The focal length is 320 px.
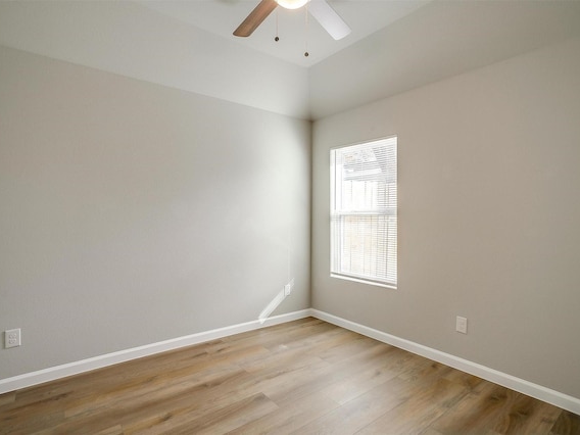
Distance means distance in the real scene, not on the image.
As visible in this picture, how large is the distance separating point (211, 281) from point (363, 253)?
5.43ft

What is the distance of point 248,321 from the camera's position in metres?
3.52

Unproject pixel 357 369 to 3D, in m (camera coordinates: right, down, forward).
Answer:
(0.57, 1.26, 2.62)

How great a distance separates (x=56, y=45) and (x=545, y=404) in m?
4.26

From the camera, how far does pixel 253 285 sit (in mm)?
3546

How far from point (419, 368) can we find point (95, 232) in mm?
2896

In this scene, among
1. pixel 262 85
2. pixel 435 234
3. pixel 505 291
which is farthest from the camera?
pixel 262 85

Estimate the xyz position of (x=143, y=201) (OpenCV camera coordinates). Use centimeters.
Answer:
(-130, -14, 283)

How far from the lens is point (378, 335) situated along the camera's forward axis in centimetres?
322

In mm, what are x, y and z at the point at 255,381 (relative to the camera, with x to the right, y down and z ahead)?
(-261, 1255, 2425)

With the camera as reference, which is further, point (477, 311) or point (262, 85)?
point (262, 85)

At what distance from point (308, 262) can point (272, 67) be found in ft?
7.62

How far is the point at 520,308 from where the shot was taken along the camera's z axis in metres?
2.28

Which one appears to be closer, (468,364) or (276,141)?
(468,364)

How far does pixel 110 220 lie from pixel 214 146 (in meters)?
1.19

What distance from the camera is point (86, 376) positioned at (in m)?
2.50

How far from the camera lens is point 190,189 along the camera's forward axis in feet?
10.1

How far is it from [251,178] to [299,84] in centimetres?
119

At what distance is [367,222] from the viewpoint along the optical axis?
3.46 metres

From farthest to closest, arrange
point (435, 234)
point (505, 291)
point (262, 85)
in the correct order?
point (262, 85)
point (435, 234)
point (505, 291)

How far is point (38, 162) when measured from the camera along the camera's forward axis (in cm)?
238

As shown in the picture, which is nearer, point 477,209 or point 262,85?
point 477,209

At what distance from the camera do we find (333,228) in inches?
151
